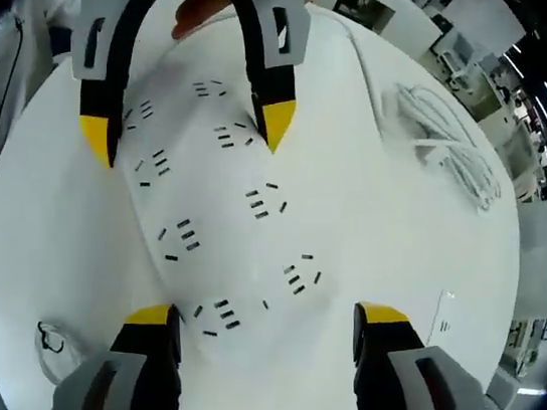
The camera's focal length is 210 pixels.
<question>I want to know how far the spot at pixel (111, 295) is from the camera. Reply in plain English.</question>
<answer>In camera coordinates, the spot at pixel (111, 295) has a depth of 10.6 centimeters.</answer>
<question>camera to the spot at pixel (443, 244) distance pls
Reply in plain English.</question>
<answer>In this image, the depth of the spot at pixel (443, 244) is roughly 18.8 centimeters.</answer>
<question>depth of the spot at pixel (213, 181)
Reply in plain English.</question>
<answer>Looking through the camera, the spot at pixel (213, 181) is about 11.5 centimeters away.</answer>
